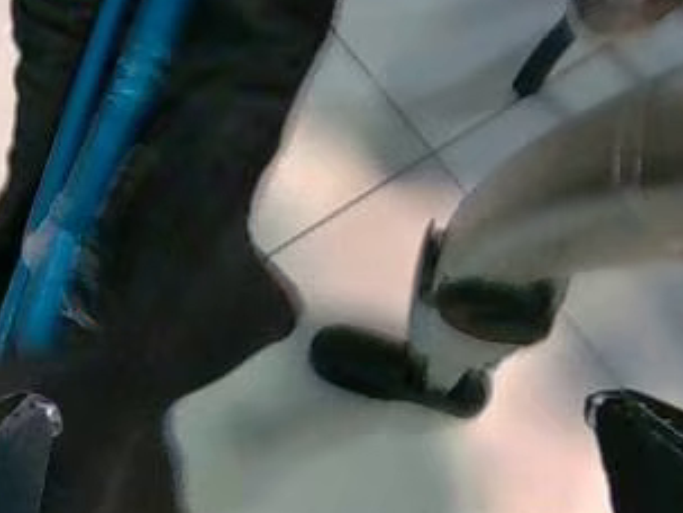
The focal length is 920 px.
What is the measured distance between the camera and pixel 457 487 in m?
0.884

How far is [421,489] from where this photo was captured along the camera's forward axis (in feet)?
2.890

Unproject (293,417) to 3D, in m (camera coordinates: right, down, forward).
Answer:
(-0.048, 0.158, 0.894)

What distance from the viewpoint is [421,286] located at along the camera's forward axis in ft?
2.108

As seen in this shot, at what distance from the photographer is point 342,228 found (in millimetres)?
973

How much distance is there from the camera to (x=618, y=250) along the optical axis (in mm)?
482

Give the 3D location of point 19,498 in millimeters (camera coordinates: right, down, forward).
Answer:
(-36, 27, 97)

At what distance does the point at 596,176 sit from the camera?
1.521 feet

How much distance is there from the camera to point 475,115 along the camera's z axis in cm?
103.3

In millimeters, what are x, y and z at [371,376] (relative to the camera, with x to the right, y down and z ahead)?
(28, 114, 869)

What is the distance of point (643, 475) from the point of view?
0.344ft

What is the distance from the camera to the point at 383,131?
1017 millimetres
